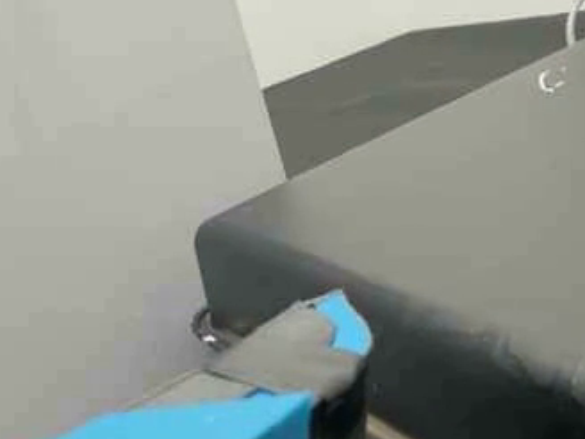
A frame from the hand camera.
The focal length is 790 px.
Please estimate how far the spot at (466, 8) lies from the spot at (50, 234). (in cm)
77.0 centimetres
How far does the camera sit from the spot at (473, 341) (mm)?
188 millimetres
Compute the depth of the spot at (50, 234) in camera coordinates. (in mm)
276 millimetres
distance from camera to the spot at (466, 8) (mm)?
947 millimetres
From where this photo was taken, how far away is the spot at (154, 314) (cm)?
30.5 centimetres
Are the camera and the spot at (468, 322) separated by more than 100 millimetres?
Yes
